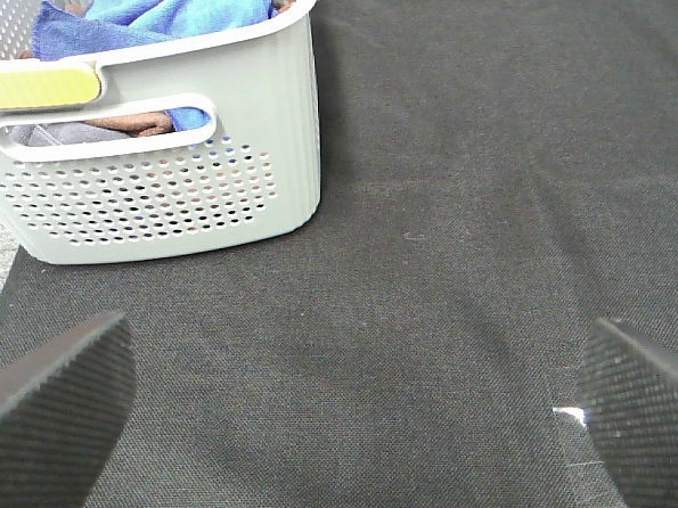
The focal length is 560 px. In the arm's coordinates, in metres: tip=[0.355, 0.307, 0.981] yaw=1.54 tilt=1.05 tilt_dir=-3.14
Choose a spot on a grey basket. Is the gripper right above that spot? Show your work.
Grey basket: pixel (184, 179)
Going straight down, the gripper lands: below the picture
Gap right in the picture: about -0.120 m
Gap up in the picture: about 0.197 m
Picture right, in the arm's axes = (cos(yaw), sin(yaw)) = (cos(1.54), sin(1.54)) = (0.031, 1.000)
Picture up, in the arm's axes = (-sin(yaw), cos(yaw)) = (-1.000, 0.031)
Move = gap right * picture right + gap up * picture up = -0.120 * (0.031, 1.000) + 0.197 * (-1.000, 0.031) = (-0.201, -0.114) m
Target = tip + move = (0.355, 0.307) + (-0.201, -0.114) = (0.154, 0.193) m
Length of the move = sqrt((-0.201)^2 + (-0.114)^2) = 0.231 m
Lined up (within 0.02 m)? 0.231 >= 0.02, so no
